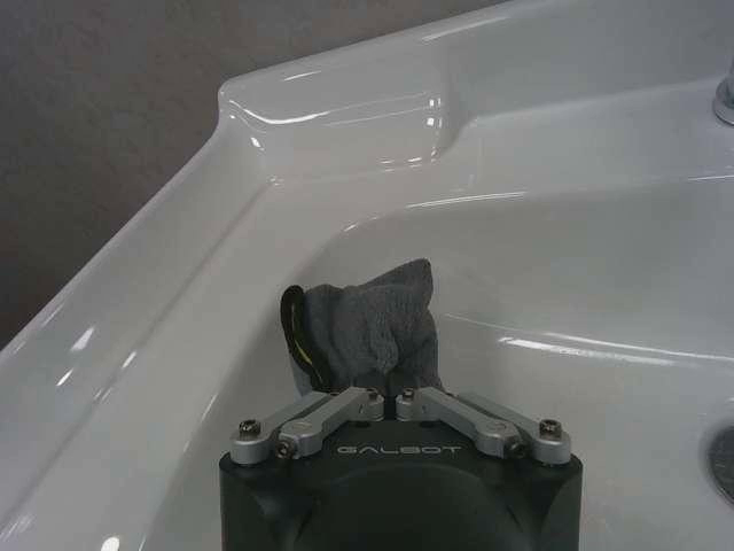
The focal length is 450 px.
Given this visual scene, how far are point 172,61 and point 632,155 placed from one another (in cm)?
40.4

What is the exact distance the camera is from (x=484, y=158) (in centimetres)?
31.2

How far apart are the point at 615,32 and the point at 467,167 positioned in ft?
0.395

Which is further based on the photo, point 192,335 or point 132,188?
point 132,188

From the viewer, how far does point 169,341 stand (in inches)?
11.95

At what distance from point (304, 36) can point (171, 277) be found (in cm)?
22.4

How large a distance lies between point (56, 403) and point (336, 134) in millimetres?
278

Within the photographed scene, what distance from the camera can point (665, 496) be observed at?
254 mm

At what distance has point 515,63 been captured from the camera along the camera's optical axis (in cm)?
31.1

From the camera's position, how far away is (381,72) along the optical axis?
33.9 centimetres

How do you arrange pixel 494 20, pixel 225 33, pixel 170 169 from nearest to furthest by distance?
pixel 494 20, pixel 225 33, pixel 170 169

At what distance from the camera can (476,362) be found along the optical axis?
0.325 m

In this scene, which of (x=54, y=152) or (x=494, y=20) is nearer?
(x=494, y=20)

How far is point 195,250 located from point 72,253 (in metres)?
0.477

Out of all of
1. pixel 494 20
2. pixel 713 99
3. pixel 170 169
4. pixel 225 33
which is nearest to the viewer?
pixel 713 99

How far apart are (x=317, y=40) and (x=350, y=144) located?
9.1cm

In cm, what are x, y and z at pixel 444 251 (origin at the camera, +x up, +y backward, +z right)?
(1.9, -31.0, 5.8)

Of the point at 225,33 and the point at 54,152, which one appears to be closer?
the point at 225,33

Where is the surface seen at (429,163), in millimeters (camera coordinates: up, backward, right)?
(86, -335, 51)

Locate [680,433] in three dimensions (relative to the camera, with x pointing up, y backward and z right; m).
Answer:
(-0.093, -0.267, 0.193)

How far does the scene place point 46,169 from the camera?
1.906 ft

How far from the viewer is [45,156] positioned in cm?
56.5

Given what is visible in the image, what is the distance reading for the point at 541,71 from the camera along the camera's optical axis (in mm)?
309
